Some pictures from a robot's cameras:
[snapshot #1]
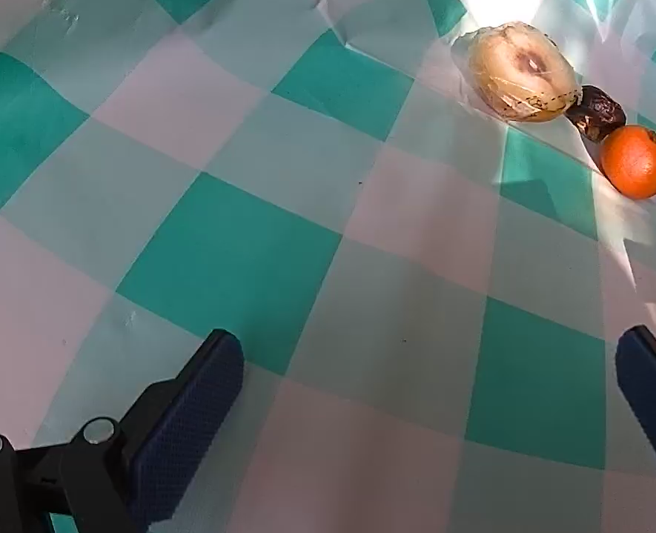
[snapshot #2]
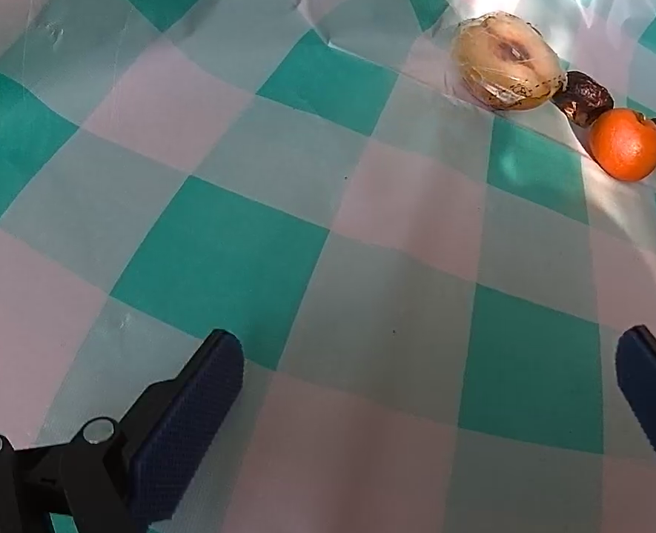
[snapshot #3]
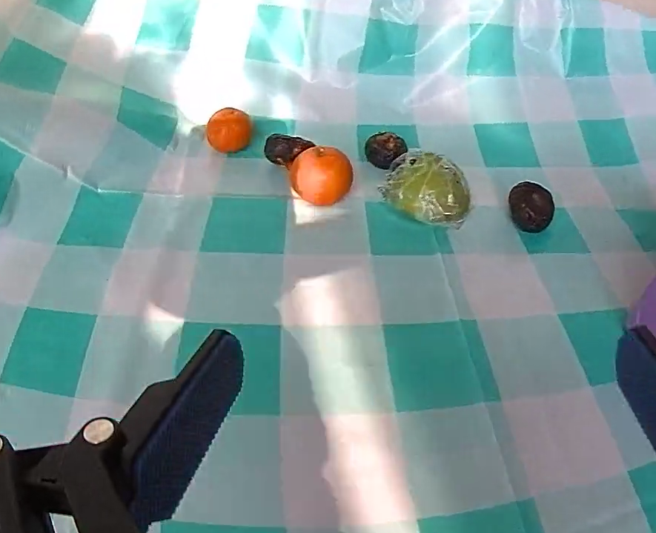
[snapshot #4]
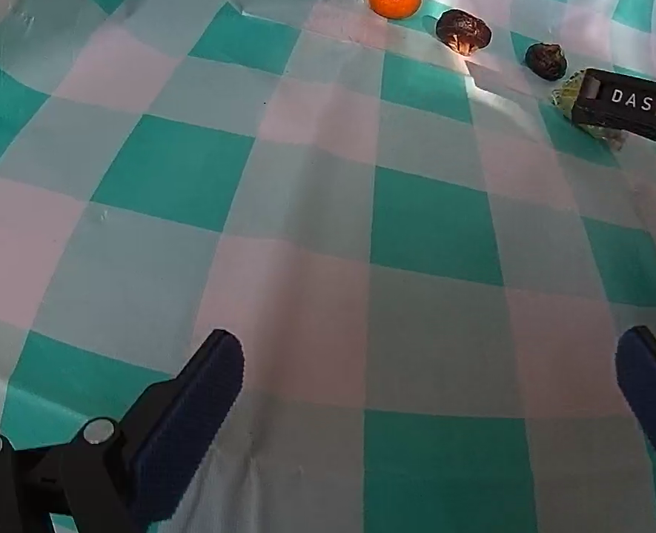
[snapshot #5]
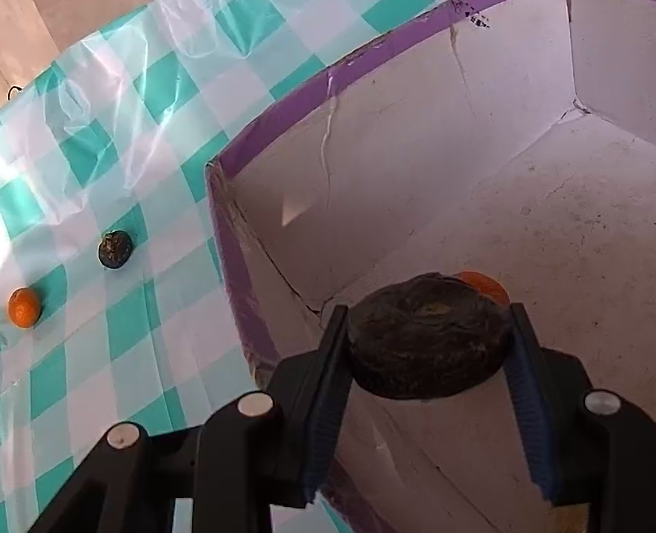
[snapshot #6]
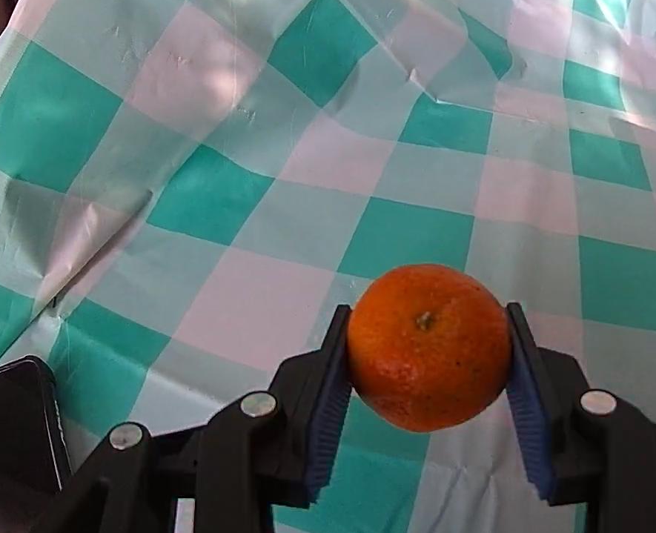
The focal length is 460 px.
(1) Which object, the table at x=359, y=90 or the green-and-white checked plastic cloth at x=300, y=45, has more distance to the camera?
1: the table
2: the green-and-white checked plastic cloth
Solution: 1
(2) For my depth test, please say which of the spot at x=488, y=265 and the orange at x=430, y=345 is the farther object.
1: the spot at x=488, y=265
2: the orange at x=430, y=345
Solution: 1
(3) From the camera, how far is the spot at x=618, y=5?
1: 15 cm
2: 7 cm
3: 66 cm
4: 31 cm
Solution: 4
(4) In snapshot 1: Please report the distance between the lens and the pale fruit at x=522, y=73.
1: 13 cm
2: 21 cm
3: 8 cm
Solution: 2
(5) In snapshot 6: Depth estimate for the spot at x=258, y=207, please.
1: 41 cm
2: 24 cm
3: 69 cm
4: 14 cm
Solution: 2
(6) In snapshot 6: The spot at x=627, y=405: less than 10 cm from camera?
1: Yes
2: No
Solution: 1
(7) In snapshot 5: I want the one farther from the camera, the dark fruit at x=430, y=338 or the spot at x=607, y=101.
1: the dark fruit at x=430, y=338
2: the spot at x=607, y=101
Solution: 2
